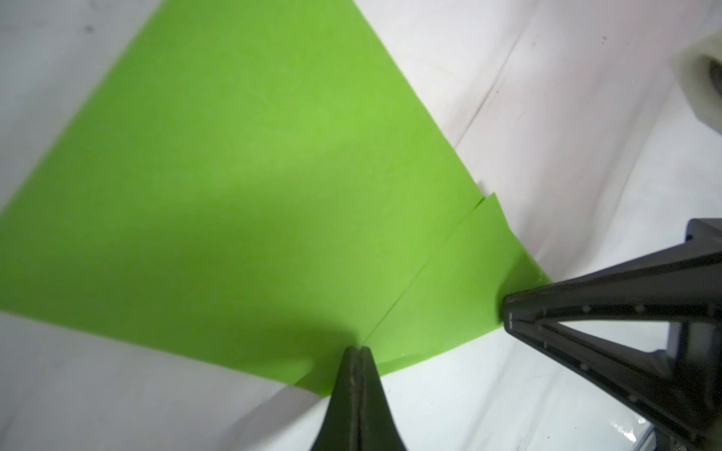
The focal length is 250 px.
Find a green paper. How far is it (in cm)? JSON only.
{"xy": [252, 196], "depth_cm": 7.6}
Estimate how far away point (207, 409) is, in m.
0.079
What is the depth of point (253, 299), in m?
0.080
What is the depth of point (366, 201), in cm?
9.1
